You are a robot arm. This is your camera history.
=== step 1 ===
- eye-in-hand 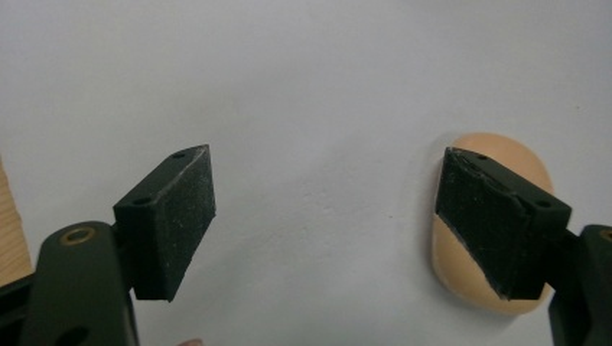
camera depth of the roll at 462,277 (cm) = 13.7
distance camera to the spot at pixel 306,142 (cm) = 17.7
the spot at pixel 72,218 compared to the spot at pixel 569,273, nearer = spot at pixel 569,273
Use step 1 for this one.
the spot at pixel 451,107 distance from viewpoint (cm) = 20.0
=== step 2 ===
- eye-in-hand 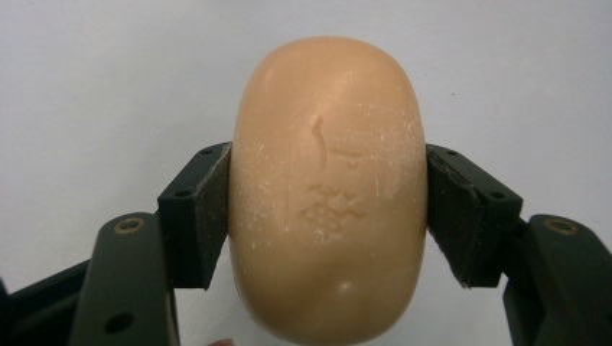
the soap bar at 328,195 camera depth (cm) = 7.5
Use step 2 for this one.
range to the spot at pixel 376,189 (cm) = 7.7
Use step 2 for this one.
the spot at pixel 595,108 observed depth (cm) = 18.2
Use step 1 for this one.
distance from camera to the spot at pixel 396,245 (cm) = 15.8
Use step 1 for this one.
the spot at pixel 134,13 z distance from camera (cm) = 20.0
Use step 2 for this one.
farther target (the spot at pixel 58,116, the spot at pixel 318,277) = spot at pixel 58,116
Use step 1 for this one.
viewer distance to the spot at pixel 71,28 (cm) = 18.9
